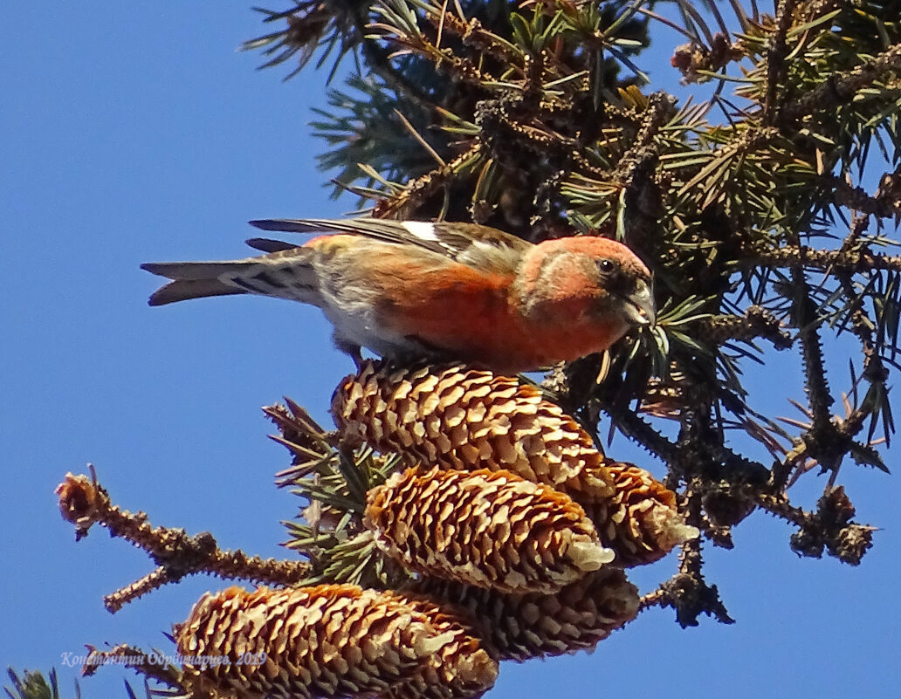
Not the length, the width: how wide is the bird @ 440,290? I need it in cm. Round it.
Close to 4 cm.
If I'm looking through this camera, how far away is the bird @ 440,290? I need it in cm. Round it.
Roughly 44 cm from the viewpoint.
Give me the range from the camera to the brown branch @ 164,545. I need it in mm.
387 mm from the camera.
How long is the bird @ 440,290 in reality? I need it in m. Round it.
Somewhere around 0.15 m.
